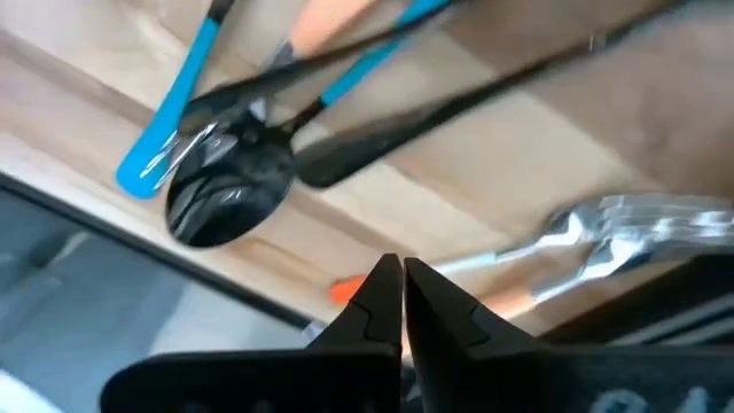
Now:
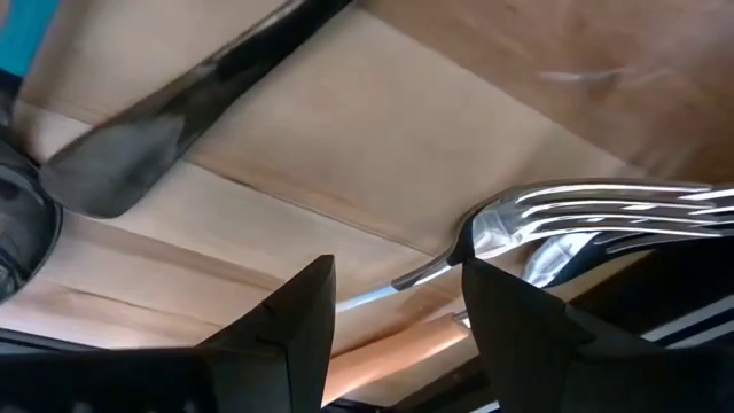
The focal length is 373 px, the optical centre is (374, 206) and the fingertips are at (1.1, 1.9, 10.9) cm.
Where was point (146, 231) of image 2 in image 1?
[337, 203]
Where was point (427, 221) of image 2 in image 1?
[519, 214]
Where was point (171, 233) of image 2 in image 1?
[351, 206]
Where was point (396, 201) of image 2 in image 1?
[502, 199]
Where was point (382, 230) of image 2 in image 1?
[486, 217]
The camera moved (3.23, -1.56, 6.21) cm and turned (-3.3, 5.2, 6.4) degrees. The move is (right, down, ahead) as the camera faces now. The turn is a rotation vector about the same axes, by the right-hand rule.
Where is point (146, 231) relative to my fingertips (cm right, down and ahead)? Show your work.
Match in image 1: (337, 203)
Lens distortion: small
With the camera's turn undone = (337, 203) rotated by (3.3, -5.2, -6.4) degrees = (301, 187)
Parallax in x = 301 - 146 = 155 px
Pixels from centre = 301 - 374 = -73 px
Depth = (focal length * move right - pixels from centre * move ahead) / parallax = (373 * 3.23 - (-73) * 6.21) / 155 = (1204.79 - (-453.33)) / 155 = 1658.12 / 155 = 10.7 cm
Right of the camera = (x - centre x) * depth / focal length = (146 - 374) * 10.7 / 373 = -6.5 cm
Down from the camera = (y - centre y) * depth / focal length = (231 - 206) * 10.7 / 373 = 0.7 cm
Offset = (right, down, depth) - fingertips = (-6.5, 0.7, 10.7) - (1.1, 1.9, 10.9) = (-7.6, -1.2, -0.2) cm
Between the fingers? no
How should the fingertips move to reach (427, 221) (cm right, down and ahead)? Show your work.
Match in image 1: (519, 214)
Lens distortion: small
With the camera's turn undone = (519, 214) rotated by (3.3, -5.2, -6.4) degrees = (480, 179)
Parallax in x = 480 - 427 = 53 px
Pixels from centre = 480 - 374 = 106 px
Depth = (focal length * move right - pixels from centre * move ahead) / parallax = (373 * 3.23 - 106 * 6.21) / 53 = (1204.79 - 658.26) / 53 = 546.53 / 53 = 10.3 cm
Right of the camera = (x - centre x) * depth / focal length = (427 - 374) * 10.3 / 373 = 1.5 cm
Down from the camera = (y - centre y) * depth / focal length = (221 - 206) * 10.3 / 373 = 0.4 cm
Offset = (right, down, depth) - fingertips = (1.5, 0.4, 10.3) - (1.1, 1.9, 10.9) = (0.4, -1.5, -0.6) cm
Between the fingers? maybe
